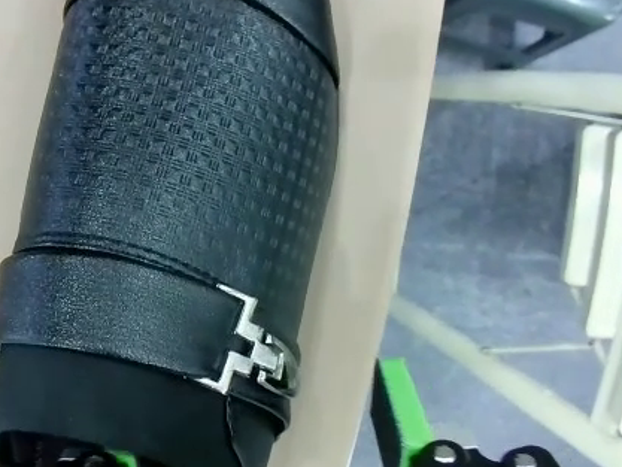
does the spot at column 136, row 208 sit closer to the lens than the spot at column 509, row 103 does
True or false? True.
does the spot at column 309, row 308 sit closer to the lens than the spot at column 266, row 266 does
True or false? False.
does the spot at column 397, row 54 sit closer to the lens than the spot at column 33, row 411 does
True or false? False.
Q: distance between the spot at column 218, row 117 and the spot at column 509, row 103 in metres? No need to be exact. Roughly 0.62 m.
How distant is the spot at column 33, row 411 from the spot at column 136, row 208 in metres? No need to be exact. Roughly 0.05 m.
Please report the distance between the lens and the spot at column 218, row 117. Report lengths in metres. No need to be exact. Roughly 0.13 m.
If I drew a straight line from the spot at column 266, row 266 to the spot at column 397, row 54, how long would it be in metres? No need to be exact. Roughly 0.09 m.
